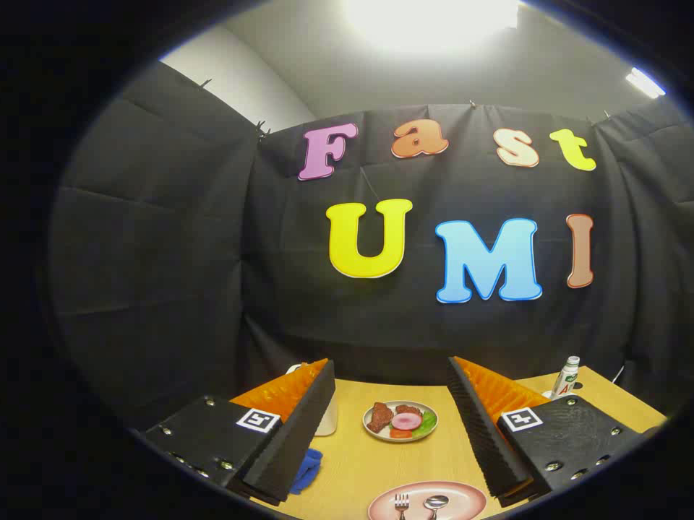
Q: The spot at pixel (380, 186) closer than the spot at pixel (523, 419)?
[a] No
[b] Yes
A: [a] No
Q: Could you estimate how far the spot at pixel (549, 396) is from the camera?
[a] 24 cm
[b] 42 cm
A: [b] 42 cm
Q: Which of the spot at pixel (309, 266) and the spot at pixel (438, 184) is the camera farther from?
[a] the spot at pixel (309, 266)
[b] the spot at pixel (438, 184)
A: [a] the spot at pixel (309, 266)
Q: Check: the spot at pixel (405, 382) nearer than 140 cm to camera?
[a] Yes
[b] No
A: [a] Yes
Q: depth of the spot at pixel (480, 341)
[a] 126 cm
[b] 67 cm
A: [b] 67 cm
